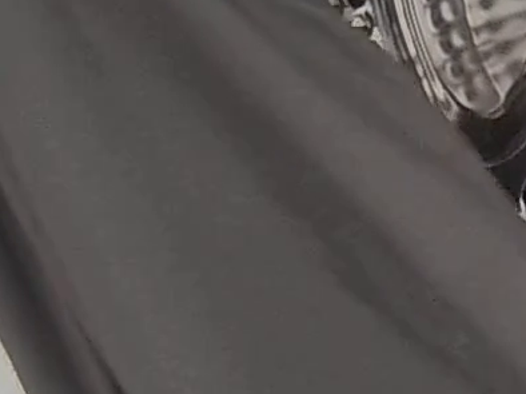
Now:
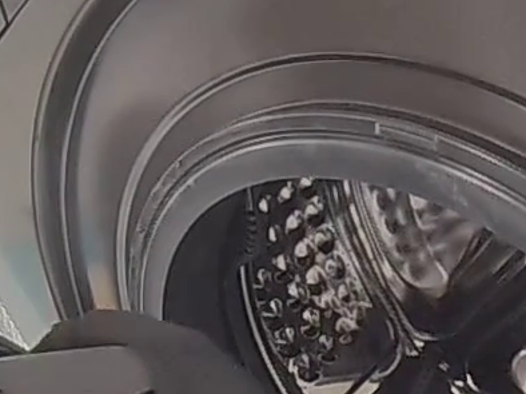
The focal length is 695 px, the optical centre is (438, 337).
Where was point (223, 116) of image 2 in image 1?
out of view
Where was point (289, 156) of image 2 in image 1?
out of view
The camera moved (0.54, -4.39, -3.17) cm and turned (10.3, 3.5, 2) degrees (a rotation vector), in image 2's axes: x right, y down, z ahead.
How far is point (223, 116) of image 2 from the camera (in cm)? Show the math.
Same point in image 1: out of view, so can't triangulate
Estimated depth ≈ 23.8 cm
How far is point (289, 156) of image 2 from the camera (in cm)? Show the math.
Same point in image 1: out of view, so can't triangulate
Estimated depth ≈ 22.9 cm
